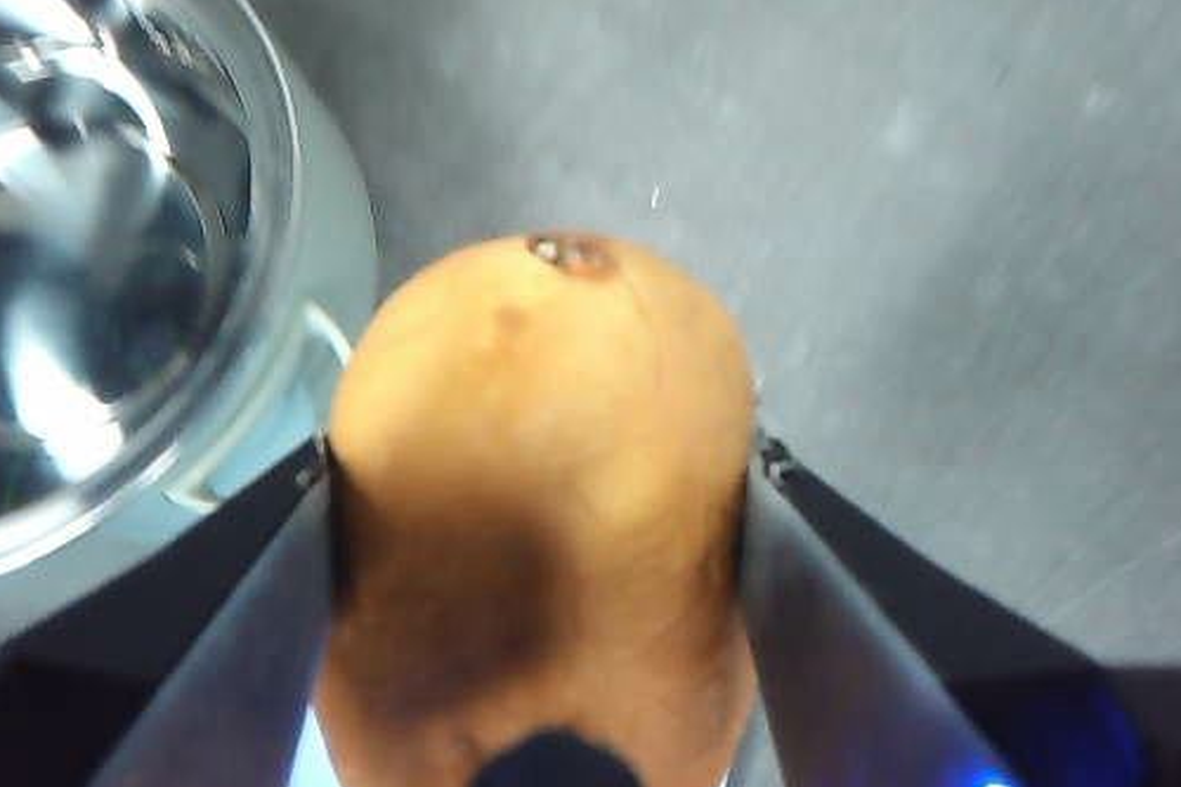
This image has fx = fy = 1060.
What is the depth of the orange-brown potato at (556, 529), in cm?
11.5
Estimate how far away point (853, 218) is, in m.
0.456
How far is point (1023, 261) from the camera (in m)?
0.447
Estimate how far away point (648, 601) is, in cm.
10.6
